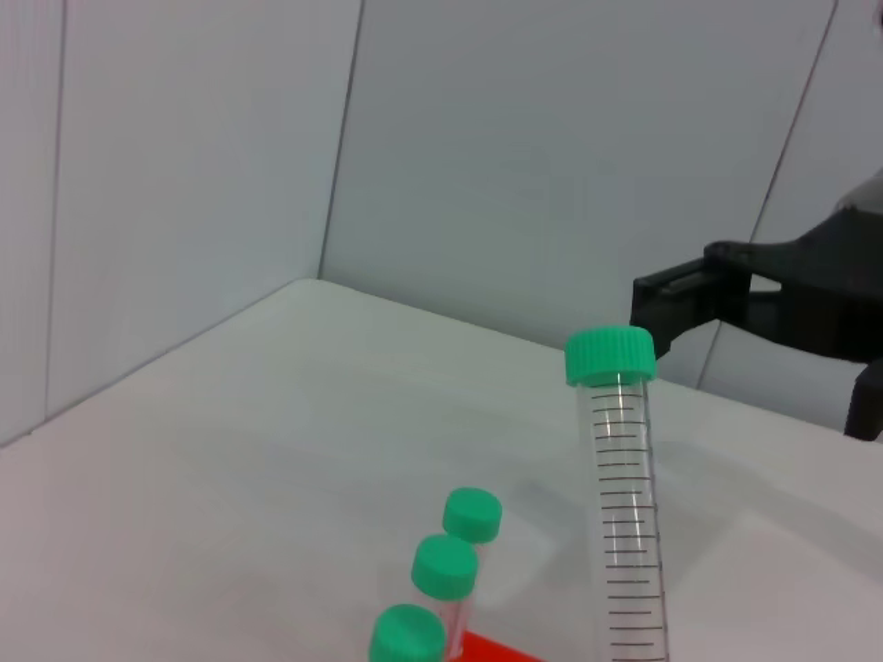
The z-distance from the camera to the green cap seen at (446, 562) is 27 cm.
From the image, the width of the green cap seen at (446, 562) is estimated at 2 cm.
